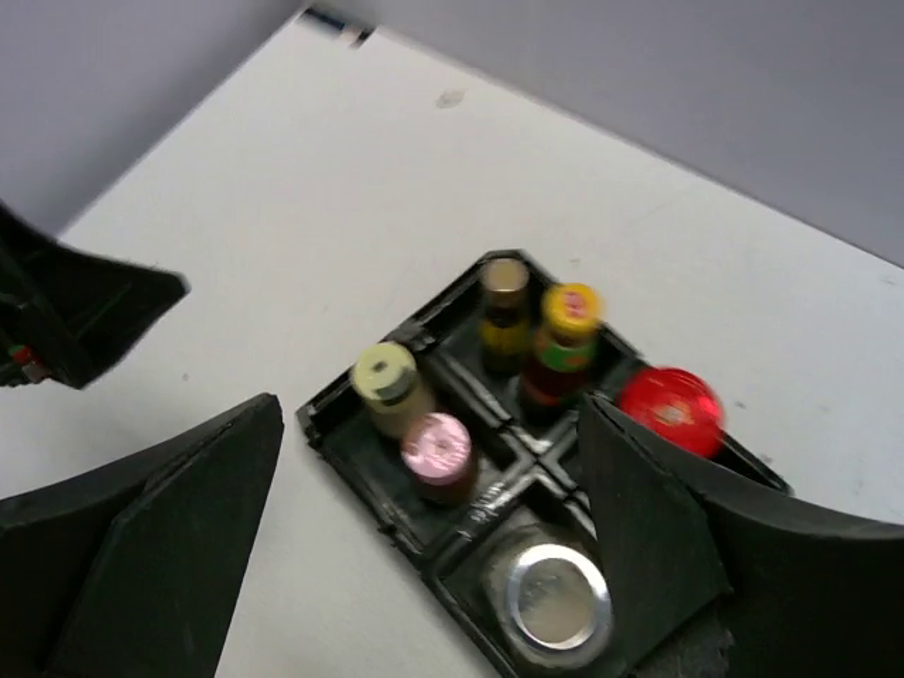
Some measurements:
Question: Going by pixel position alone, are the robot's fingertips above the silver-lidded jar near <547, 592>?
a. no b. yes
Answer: b.

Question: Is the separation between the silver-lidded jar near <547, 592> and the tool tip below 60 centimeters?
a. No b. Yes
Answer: b.

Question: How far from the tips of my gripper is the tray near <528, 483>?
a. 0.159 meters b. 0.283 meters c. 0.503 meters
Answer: b.

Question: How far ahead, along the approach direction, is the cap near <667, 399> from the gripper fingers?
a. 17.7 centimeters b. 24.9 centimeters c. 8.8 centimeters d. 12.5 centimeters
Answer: d.

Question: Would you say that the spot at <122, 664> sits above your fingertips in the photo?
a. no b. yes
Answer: a.

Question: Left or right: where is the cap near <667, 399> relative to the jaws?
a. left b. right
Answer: b.

